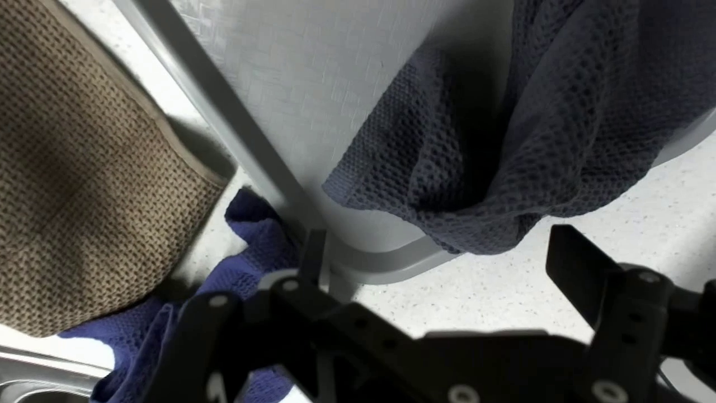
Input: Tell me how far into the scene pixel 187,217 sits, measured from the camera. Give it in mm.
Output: 271 millimeters.
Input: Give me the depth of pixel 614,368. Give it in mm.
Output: 75 millimeters.
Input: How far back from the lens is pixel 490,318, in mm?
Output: 358 millimeters.
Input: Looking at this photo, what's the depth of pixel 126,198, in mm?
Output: 267 millimeters.
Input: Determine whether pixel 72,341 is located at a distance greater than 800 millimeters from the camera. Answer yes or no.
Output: No.
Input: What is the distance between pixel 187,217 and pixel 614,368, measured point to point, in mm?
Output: 255 millimeters.
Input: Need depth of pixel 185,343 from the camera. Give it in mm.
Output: 89 millimeters.
